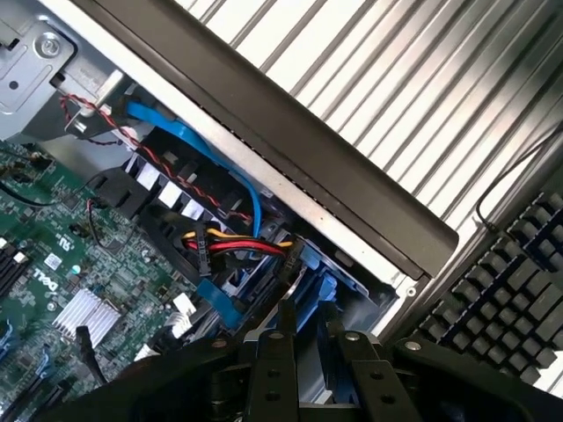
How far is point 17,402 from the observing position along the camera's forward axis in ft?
1.051

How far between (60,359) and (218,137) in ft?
0.948

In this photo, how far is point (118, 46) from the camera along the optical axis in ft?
0.591

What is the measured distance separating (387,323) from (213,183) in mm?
147

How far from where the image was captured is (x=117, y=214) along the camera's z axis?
329 mm

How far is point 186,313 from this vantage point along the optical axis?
10.74 inches

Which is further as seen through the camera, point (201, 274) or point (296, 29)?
point (296, 29)

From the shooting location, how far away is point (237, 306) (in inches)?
6.20

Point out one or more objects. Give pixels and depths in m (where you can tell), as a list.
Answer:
- disk [324, 289]: 0.215 m
- blue data cable [189, 141]
- black keyboard [519, 263]: 0.332 m

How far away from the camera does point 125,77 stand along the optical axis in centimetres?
18.8

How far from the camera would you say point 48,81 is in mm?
246

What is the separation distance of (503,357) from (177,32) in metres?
0.388

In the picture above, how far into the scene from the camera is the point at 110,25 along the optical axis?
0.180 meters

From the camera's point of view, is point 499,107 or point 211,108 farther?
point 499,107

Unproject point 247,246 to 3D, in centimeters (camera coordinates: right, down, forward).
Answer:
(-1.5, 1.4, 15.6)

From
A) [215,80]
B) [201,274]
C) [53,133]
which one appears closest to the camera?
[201,274]

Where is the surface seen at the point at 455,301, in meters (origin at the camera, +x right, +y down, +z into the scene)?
(0.171, 0.086, 0.338)

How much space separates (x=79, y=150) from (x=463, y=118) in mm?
396
